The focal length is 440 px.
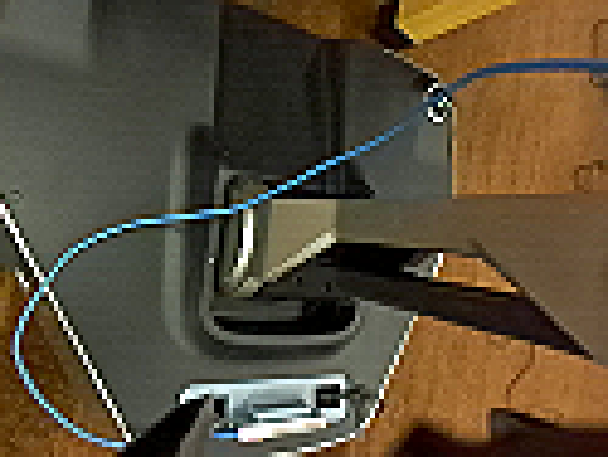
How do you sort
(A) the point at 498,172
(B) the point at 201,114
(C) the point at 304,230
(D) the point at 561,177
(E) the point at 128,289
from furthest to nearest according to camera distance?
(D) the point at 561,177 → (A) the point at 498,172 → (B) the point at 201,114 → (E) the point at 128,289 → (C) the point at 304,230

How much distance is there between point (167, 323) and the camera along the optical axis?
0.429m

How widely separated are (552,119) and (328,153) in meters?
1.153

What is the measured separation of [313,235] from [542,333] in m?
0.175

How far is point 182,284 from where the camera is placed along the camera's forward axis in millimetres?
435

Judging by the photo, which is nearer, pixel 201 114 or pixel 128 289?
pixel 128 289

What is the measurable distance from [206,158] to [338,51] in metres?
0.282

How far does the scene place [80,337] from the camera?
1.270ft

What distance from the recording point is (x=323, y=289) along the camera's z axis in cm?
36.6

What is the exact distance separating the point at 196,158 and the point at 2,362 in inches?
18.03

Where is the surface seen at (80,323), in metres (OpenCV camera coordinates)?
(-0.203, 0.086, 0.388)

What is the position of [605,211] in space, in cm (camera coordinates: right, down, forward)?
(12.7, -0.7, 19.5)

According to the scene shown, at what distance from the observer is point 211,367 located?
45.7cm

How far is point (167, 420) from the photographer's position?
0.112 m

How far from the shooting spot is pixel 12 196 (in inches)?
14.67

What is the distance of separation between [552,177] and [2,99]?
1516 mm

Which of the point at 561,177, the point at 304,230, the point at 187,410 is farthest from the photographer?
the point at 561,177

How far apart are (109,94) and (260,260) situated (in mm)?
224

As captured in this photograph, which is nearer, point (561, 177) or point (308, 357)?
point (308, 357)

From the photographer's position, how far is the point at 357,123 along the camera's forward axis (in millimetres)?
617

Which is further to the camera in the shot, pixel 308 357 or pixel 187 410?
pixel 308 357

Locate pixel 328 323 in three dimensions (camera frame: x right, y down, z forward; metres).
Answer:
(0.029, 0.118, 0.549)

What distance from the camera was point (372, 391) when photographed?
596mm
